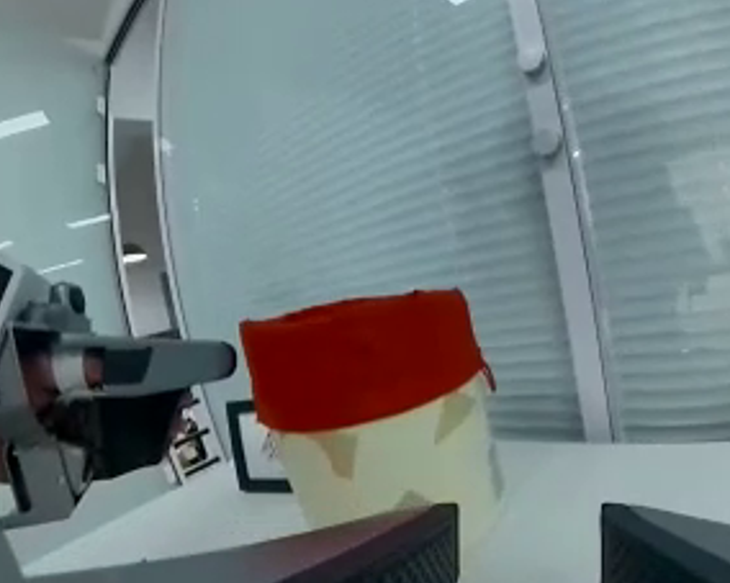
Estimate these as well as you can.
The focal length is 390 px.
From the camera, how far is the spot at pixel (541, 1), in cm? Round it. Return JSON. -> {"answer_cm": 35}
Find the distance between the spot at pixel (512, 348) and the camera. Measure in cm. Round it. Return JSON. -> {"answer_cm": 44}
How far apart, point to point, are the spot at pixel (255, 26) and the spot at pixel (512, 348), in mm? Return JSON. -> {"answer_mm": 803}
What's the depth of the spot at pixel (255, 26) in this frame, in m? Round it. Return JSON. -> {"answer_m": 0.77}
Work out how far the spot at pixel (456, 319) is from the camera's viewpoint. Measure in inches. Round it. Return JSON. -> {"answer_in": 11}
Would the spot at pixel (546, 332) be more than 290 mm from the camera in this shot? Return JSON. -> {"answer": true}
